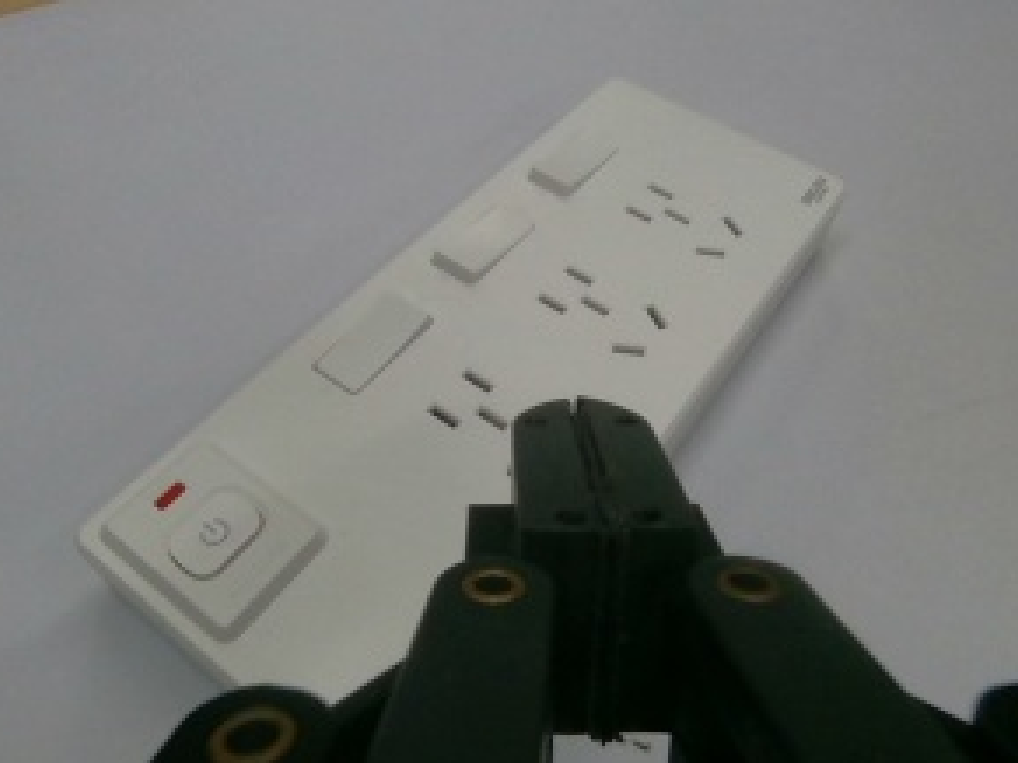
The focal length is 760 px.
Question: Quick one: in the image, is the power button down or up from the power strip?
Answer: down

Question: Looking at the gripper camera image, is the power button narrower than 2 inches? Return a boolean.
Answer: true

Question: Moving the power strip horizontally to reach the power button: right or left?
Answer: left

